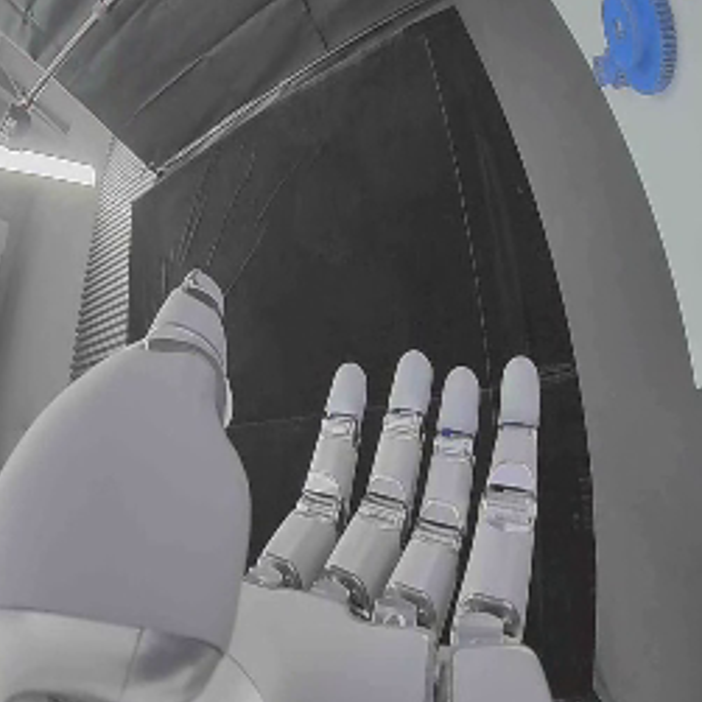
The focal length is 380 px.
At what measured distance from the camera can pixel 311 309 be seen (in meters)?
0.900

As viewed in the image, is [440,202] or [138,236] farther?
[138,236]

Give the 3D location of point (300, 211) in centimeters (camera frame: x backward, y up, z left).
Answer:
(-95.4, 28.9, 12.1)

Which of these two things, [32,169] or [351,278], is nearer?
[351,278]

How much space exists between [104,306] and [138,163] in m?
0.551

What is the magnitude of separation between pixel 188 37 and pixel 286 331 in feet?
2.732

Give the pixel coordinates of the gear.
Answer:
(633, 12)

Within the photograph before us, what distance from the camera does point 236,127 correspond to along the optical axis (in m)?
1.090

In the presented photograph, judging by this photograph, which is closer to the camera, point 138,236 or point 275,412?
point 275,412

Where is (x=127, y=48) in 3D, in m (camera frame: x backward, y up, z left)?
(-0.944, 0.820, 0.669)

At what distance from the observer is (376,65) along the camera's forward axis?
3.117ft

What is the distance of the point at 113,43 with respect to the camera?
913 mm

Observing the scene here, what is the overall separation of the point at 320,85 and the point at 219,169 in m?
0.369

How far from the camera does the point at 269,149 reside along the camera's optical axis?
1.025m

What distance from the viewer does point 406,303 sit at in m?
0.854

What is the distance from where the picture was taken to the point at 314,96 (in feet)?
3.309

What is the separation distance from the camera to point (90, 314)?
49.72 inches

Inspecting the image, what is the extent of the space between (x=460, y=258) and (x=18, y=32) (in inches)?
56.29
